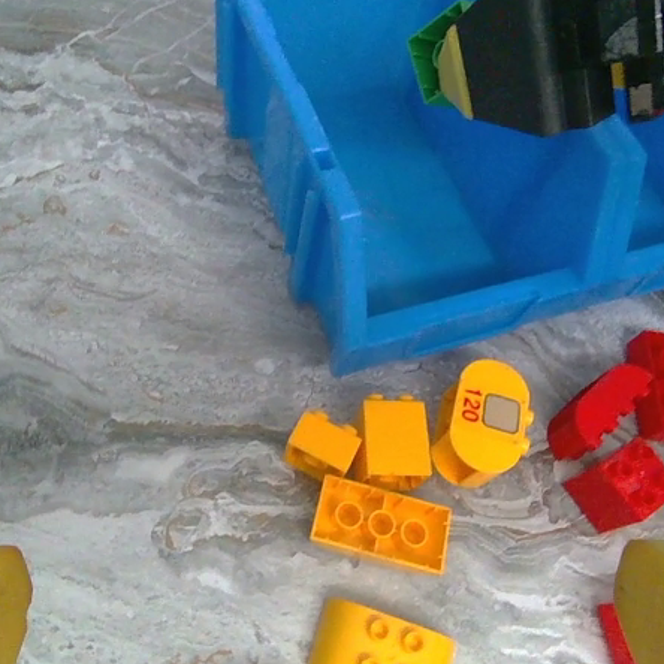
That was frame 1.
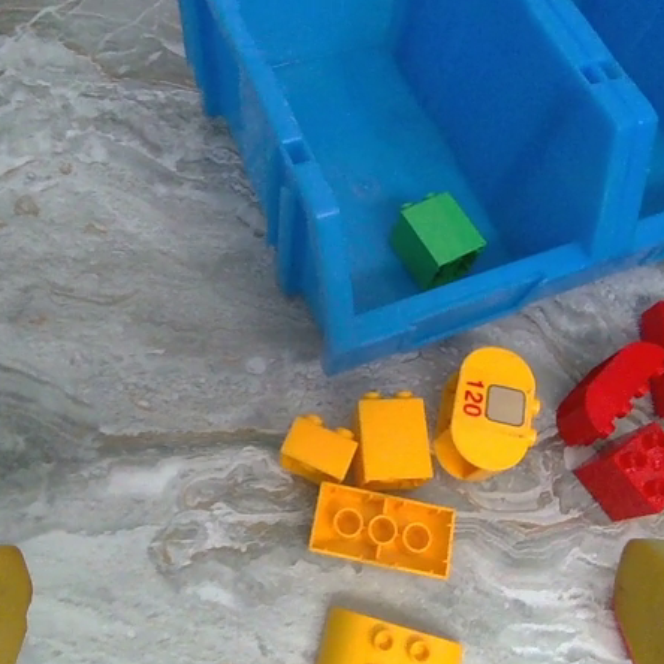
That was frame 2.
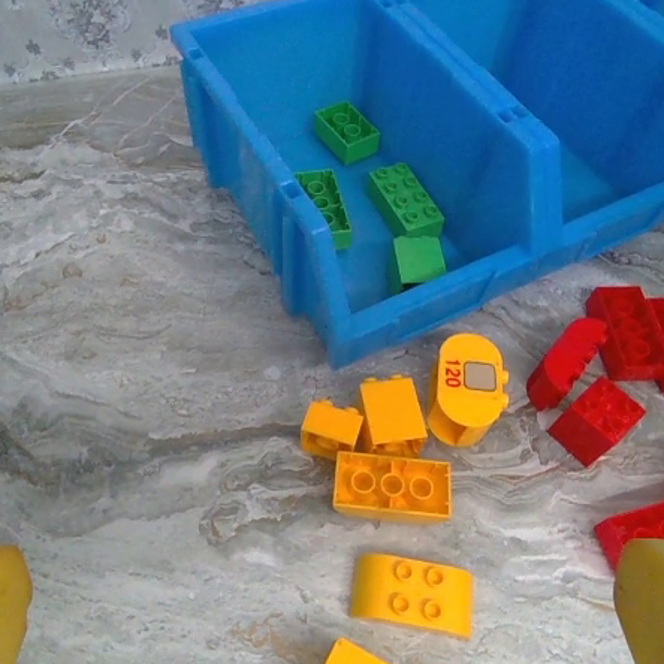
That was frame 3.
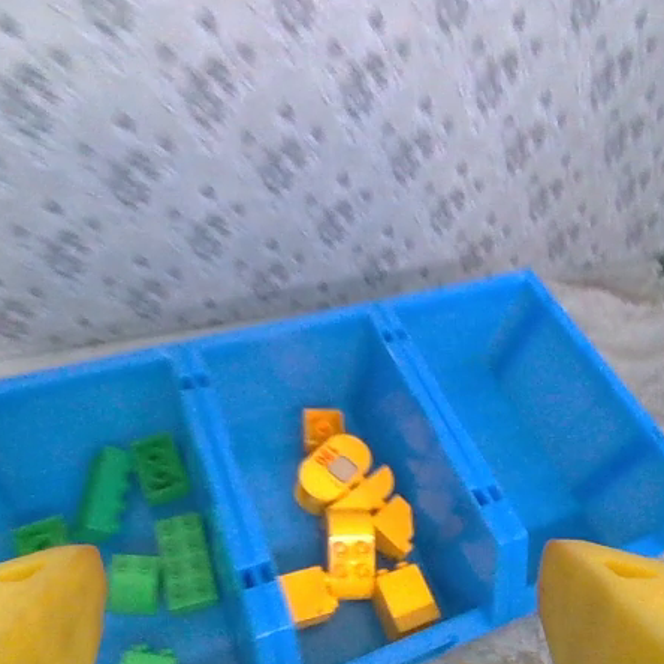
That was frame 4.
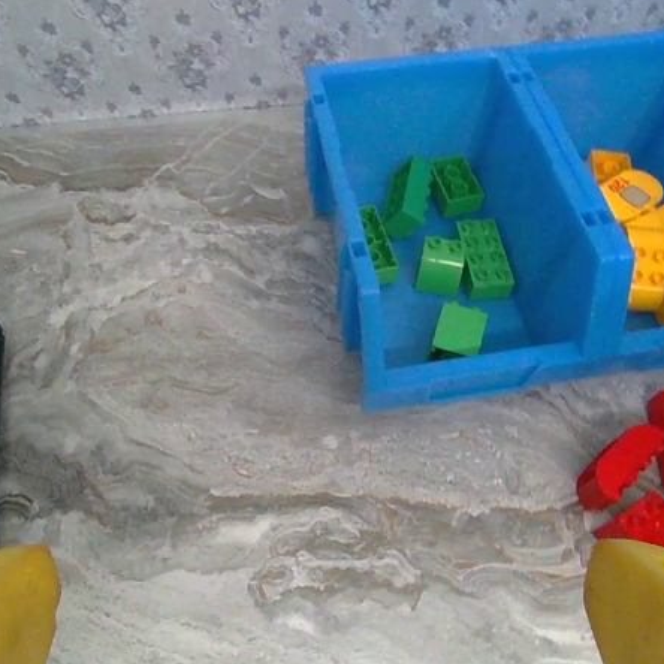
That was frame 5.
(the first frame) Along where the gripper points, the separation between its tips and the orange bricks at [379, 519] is 15.6 cm.
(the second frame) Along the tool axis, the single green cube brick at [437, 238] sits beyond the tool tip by 24.2 cm.
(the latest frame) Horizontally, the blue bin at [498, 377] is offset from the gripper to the right.
